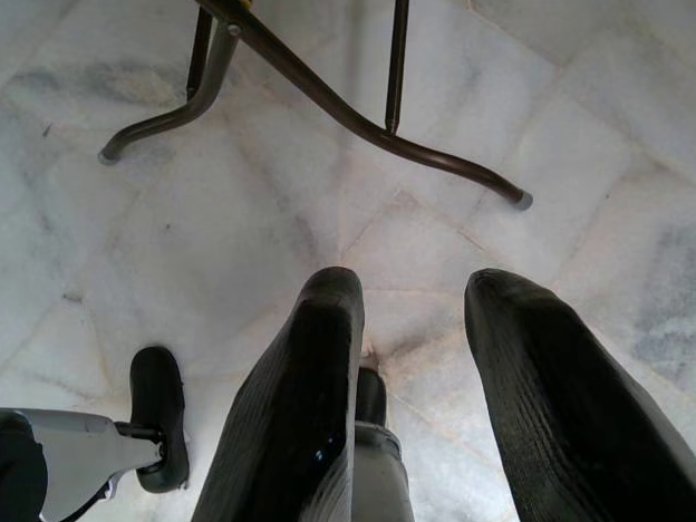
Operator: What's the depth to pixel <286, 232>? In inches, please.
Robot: I'd estimate 26.1in.
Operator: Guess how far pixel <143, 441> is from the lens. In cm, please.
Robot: Close to 53.3cm.
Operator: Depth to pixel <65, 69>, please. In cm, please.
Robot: Looks like 73.2cm.
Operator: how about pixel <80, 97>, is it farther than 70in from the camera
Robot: No
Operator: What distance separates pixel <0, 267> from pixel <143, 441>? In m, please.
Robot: Somewhere around 0.389m.
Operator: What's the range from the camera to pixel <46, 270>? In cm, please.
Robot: Estimated at 68.1cm.
